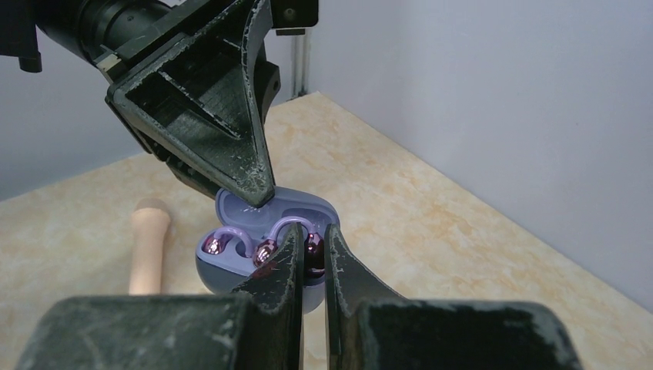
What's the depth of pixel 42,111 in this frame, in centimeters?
51.6cm.
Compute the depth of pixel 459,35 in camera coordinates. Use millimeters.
507mm.
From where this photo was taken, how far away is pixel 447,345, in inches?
1.2in.
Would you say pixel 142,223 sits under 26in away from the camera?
Yep.
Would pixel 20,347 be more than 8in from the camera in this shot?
Yep.
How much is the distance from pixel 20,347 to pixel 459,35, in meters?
0.685m.
